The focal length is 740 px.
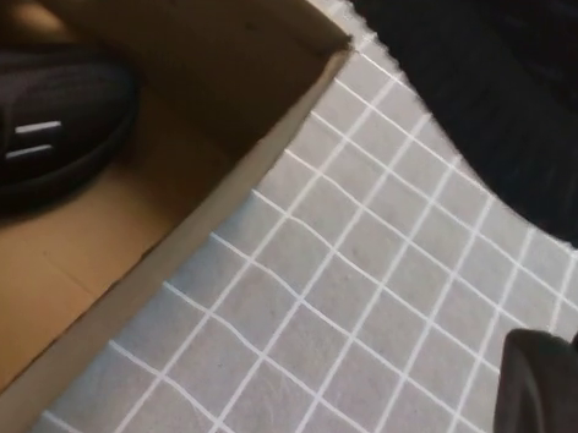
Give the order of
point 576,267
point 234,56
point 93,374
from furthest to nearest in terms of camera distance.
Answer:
point 576,267 → point 234,56 → point 93,374

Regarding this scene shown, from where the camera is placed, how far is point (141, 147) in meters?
0.463

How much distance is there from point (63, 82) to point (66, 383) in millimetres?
161

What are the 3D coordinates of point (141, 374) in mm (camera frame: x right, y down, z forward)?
(-77, 82, 383)

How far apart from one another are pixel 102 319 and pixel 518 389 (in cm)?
22.5

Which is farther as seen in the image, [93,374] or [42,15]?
[42,15]

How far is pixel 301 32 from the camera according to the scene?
0.406 m

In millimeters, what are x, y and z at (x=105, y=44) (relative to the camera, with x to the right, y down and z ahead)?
(-120, -113, 490)

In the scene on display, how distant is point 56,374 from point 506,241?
361 mm

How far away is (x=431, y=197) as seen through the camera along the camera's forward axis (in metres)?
0.547

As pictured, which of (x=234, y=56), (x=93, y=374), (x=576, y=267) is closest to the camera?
(x=93, y=374)

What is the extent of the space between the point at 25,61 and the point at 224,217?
13.7 centimetres

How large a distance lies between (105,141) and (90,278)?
0.264 ft

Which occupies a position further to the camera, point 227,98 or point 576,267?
point 576,267

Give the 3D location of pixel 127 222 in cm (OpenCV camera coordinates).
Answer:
(-9.3, 0.3, 42.9)

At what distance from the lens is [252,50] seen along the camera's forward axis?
43.2cm

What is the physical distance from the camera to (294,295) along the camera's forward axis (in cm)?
45.0

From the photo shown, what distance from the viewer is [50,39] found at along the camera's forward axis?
1.575 ft

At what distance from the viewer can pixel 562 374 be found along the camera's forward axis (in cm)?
8.4

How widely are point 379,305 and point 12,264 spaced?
0.220 metres

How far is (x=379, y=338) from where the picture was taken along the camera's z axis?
1.499 feet

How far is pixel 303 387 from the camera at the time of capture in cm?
41.7
